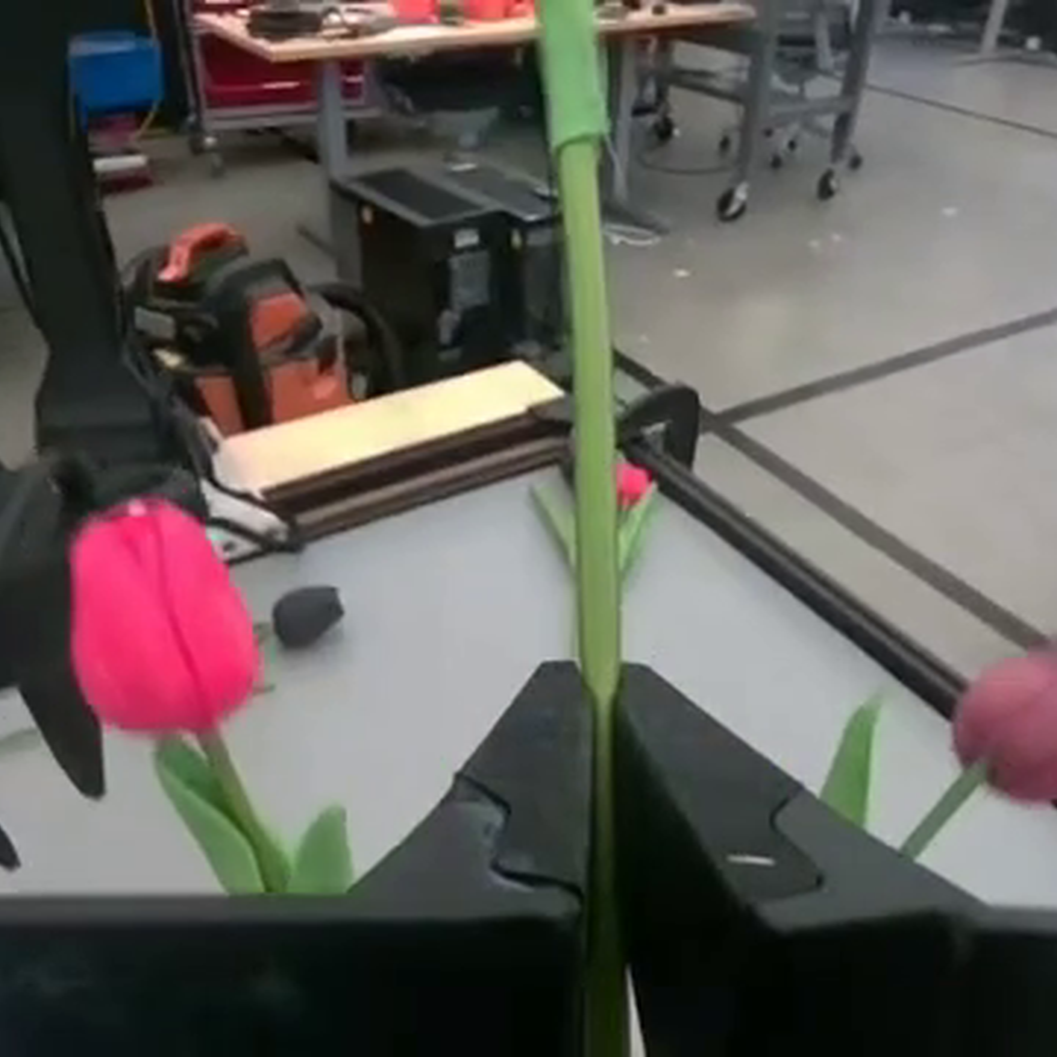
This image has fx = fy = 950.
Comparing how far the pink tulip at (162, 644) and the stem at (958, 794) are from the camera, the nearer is the pink tulip.
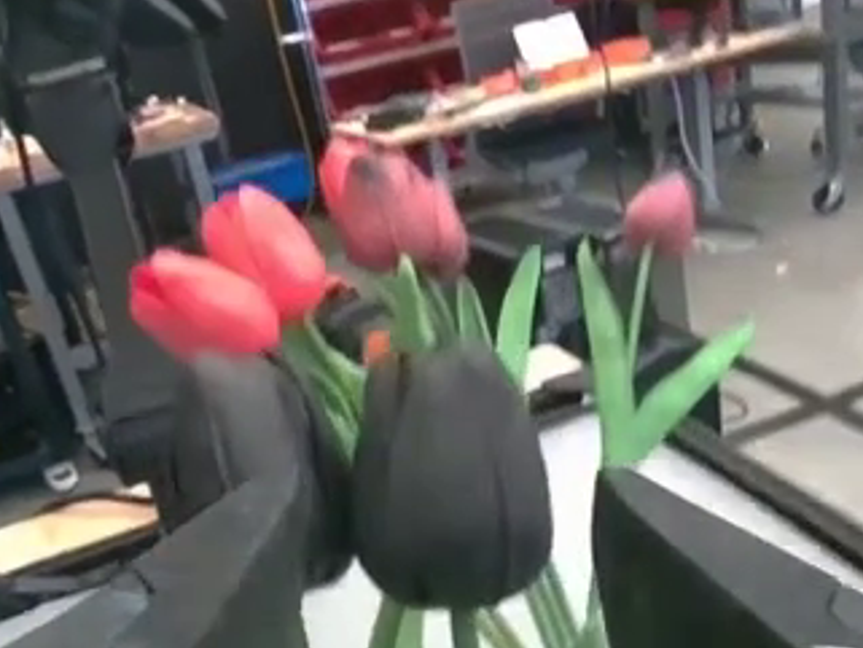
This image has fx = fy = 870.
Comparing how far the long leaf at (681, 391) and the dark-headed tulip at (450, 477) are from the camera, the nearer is the dark-headed tulip.
